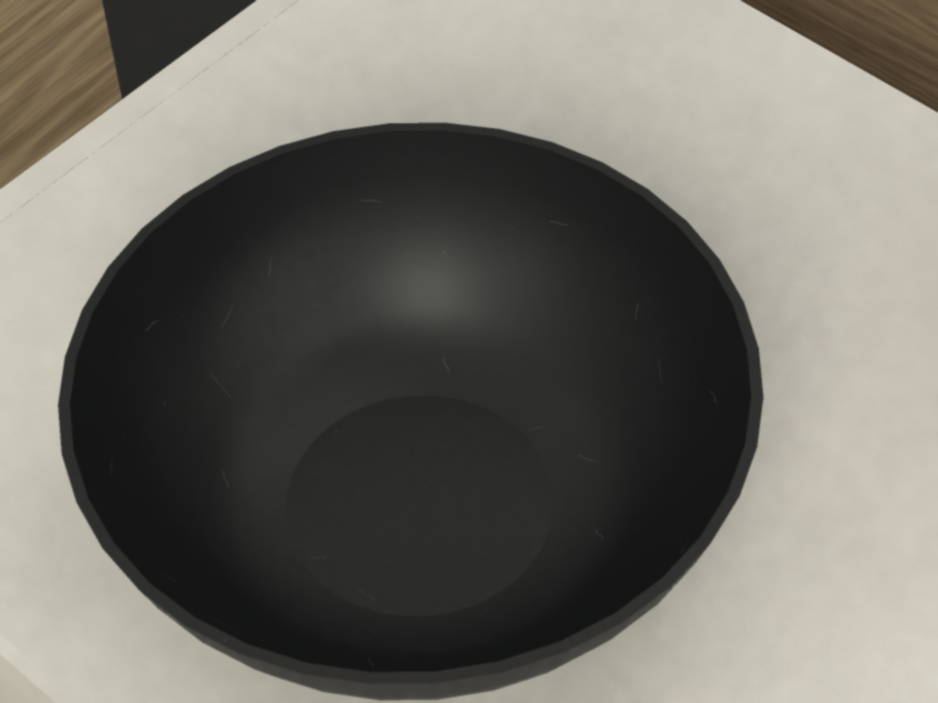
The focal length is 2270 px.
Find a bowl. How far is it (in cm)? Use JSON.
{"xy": [410, 408], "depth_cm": 63.0}
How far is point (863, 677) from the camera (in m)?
0.579
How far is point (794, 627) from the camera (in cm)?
58.9
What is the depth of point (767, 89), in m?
0.709
